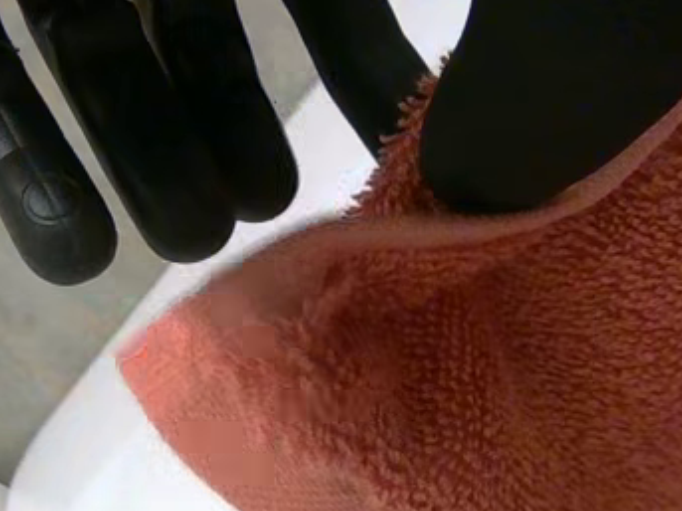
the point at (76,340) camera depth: 56.9 cm
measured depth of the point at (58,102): 52.1 cm
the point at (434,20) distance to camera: 46.4 cm
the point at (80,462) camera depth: 46.6 cm
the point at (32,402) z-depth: 57.1 cm
